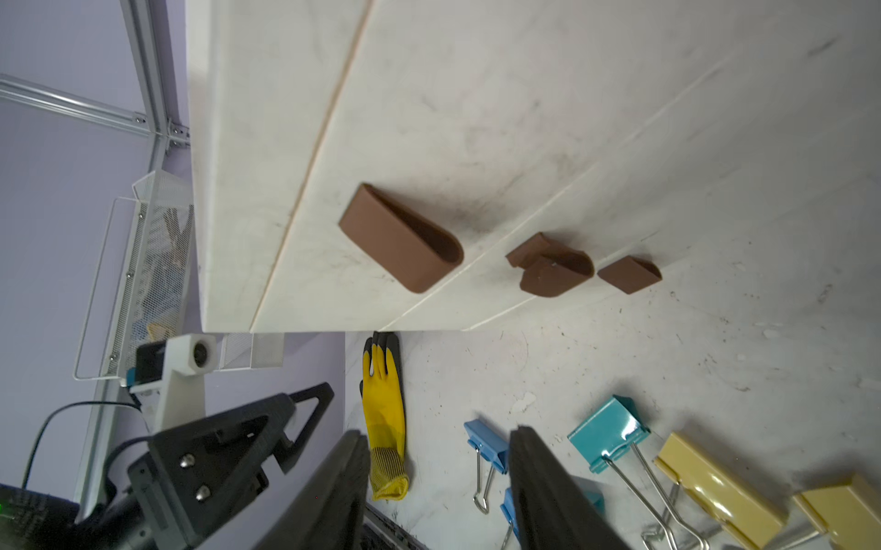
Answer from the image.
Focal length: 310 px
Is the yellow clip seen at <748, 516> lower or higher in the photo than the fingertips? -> Lower
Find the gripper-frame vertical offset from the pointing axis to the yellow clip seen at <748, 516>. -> 8.7 centimetres down
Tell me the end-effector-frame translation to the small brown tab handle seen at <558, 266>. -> 5.3 centimetres right; 2.8 centimetres up; 6.0 centimetres forward
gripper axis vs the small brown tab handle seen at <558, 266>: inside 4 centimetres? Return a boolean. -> False
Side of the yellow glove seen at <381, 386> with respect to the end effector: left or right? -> Left
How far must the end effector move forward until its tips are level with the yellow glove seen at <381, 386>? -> 30.6 centimetres
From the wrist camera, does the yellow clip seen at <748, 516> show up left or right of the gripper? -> Right
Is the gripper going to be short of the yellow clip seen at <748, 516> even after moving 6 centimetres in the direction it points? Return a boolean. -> False
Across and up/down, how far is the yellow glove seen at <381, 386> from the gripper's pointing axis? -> 9.1 centimetres left; 29.4 centimetres down
